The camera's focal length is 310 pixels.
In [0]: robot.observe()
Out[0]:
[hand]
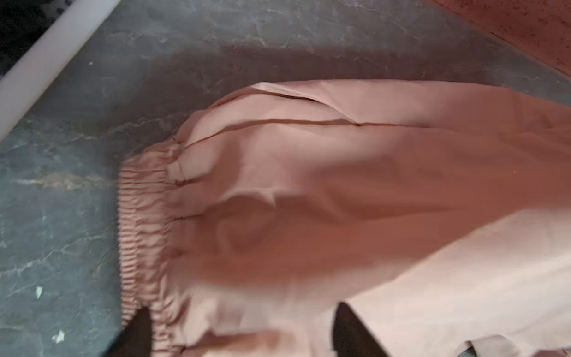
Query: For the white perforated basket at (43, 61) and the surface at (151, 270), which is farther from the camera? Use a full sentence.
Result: Of the white perforated basket at (43, 61) and the surface at (151, 270), the more distant from the viewpoint is the surface at (151, 270).
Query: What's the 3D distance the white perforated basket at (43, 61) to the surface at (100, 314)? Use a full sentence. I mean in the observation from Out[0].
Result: Measured point to point, the white perforated basket at (43, 61) and the surface at (100, 314) are 160 millimetres apart.
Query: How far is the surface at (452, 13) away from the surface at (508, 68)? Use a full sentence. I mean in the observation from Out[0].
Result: The real-world distance between the surface at (452, 13) and the surface at (508, 68) is approximately 137 millimetres.
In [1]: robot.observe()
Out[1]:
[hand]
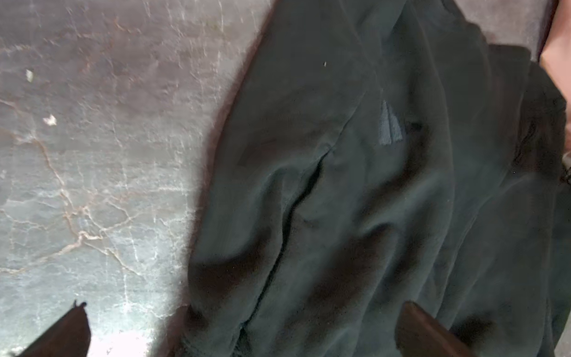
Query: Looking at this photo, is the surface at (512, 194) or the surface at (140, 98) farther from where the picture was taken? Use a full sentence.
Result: In terms of distance to the camera, between the surface at (512, 194) and the surface at (140, 98) the larger belongs to the surface at (512, 194).
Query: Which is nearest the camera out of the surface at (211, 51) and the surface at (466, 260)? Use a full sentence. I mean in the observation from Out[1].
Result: Comparing the surface at (211, 51) with the surface at (466, 260), the nearer to the camera is the surface at (211, 51).
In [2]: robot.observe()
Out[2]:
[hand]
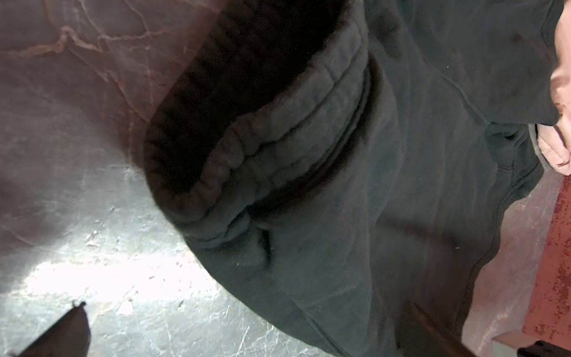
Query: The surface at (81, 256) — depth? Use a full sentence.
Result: Measured from the camera, the surface at (81, 256) is 121 millimetres away.
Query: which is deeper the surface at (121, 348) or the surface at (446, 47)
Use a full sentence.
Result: Checking the surface at (121, 348) against the surface at (446, 47), the farther from the camera turns out to be the surface at (446, 47).
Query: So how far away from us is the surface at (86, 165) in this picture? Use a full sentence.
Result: From where the picture was taken, the surface at (86, 165) is about 114 millimetres away.
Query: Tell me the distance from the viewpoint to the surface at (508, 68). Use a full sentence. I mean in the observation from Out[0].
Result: Seen from the camera, the surface at (508, 68) lies at a depth of 541 millimetres.
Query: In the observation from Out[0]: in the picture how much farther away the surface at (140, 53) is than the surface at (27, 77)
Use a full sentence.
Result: The front-to-back separation from the surface at (27, 77) back to the surface at (140, 53) is 127 millimetres.
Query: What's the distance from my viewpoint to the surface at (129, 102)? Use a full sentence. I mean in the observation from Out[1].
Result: The range from the camera to the surface at (129, 102) is 203 millimetres.
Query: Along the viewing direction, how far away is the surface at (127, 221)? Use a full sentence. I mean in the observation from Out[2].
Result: The range from the camera to the surface at (127, 221) is 130 millimetres.
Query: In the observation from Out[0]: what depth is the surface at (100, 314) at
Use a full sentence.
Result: The surface at (100, 314) lies at roughly 201 millimetres from the camera.
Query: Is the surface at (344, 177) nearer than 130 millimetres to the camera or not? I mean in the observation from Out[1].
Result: Nope.
